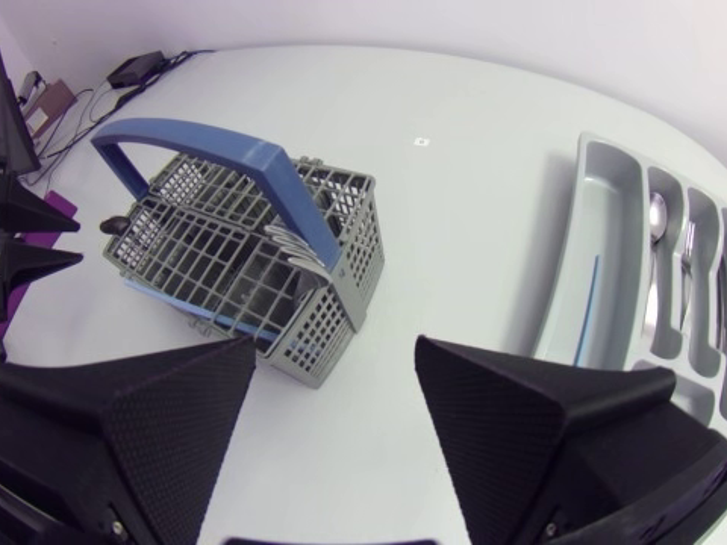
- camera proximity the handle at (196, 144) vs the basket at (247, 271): The handle.
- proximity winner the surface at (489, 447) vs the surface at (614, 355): The surface at (489, 447).
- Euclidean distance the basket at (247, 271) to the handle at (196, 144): 10 cm.
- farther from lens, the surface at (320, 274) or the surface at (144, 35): The surface at (144, 35).
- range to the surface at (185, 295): 22 cm.
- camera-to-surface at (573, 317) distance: 28 cm.
